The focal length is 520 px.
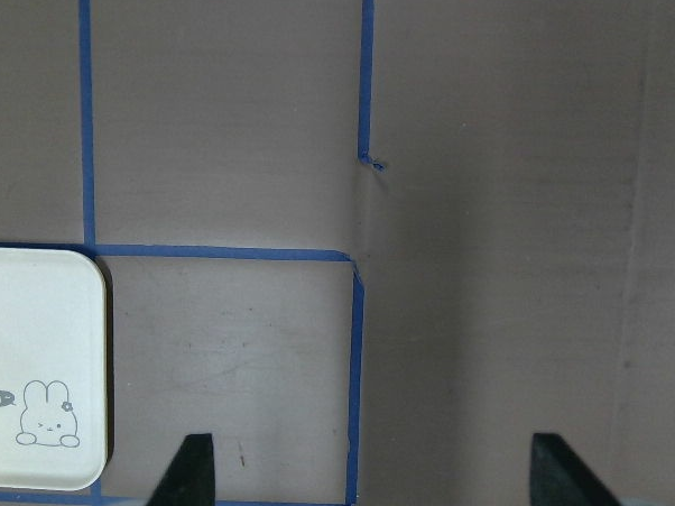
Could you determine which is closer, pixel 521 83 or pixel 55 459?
pixel 521 83

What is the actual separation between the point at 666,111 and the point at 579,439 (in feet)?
0.991

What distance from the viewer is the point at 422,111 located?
1.473 ft

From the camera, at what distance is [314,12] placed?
441 millimetres

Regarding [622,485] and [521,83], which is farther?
[622,485]

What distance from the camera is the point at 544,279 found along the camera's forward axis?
0.464 meters

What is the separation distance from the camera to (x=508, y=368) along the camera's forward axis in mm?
473

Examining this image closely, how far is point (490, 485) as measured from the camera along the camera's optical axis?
19.09 inches

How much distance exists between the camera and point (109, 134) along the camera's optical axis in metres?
0.454

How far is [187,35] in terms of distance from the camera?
0.444 meters

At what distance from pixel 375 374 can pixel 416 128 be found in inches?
8.75

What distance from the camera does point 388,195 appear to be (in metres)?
0.457

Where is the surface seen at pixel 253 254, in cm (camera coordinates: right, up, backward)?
(-7.5, -0.1, -46.4)

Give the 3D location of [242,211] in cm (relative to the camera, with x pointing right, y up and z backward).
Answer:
(-8.4, 3.7, -46.0)

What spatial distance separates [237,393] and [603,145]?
0.393m

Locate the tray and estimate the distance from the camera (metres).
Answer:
(38, 346), 0.472 metres

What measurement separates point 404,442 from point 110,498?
0.282 metres
